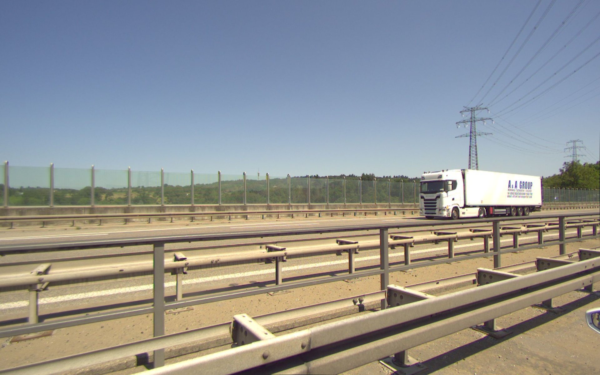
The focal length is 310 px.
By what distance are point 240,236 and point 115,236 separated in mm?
5206

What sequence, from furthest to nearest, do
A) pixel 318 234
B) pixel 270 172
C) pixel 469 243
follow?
pixel 270 172 > pixel 318 234 > pixel 469 243

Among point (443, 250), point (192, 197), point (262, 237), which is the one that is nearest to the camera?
point (443, 250)

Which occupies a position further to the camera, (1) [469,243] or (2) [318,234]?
(2) [318,234]

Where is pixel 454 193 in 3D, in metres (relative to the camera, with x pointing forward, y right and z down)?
(24.75, 12.21, 0.27)

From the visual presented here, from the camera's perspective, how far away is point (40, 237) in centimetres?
1260

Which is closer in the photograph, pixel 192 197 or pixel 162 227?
pixel 162 227

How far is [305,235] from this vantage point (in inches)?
483

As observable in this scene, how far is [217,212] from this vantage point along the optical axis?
22.0m

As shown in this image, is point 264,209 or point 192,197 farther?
point 264,209

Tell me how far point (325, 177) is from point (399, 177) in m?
9.90

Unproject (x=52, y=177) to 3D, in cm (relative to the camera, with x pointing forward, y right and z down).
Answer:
(1815, -1475, -72)

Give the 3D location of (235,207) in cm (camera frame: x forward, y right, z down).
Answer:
(2383, -520, 131)

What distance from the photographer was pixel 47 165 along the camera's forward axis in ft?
59.2

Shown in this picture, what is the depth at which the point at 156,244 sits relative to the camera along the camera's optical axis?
10.1 meters

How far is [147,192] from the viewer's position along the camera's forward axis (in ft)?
68.6

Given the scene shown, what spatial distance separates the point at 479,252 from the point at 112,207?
20513mm

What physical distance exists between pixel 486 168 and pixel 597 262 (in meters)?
26.2

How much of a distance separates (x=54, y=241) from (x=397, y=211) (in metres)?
29.0

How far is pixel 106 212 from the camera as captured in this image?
766 inches

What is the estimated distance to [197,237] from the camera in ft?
39.9

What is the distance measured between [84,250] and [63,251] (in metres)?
0.50

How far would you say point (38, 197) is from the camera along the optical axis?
18049 millimetres
